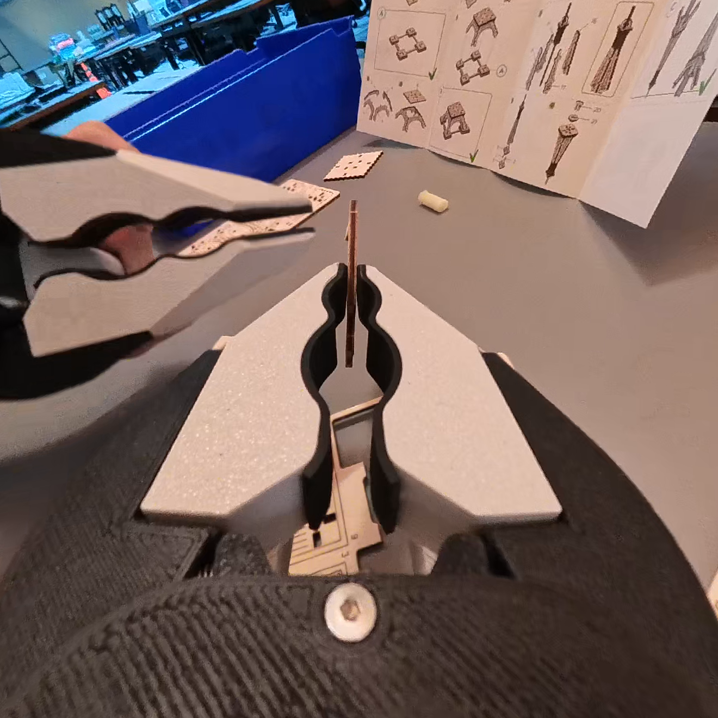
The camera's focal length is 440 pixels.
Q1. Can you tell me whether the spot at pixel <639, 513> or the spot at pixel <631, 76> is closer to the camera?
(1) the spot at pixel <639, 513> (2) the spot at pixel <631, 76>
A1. (1) the spot at pixel <639, 513>

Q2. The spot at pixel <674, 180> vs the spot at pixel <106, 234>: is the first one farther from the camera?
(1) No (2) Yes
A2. (2) Yes

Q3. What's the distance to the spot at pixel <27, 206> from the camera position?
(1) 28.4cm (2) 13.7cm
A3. (2) 13.7cm

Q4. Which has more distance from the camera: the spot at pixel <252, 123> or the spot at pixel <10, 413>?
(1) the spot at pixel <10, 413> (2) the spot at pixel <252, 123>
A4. (2) the spot at pixel <252, 123>

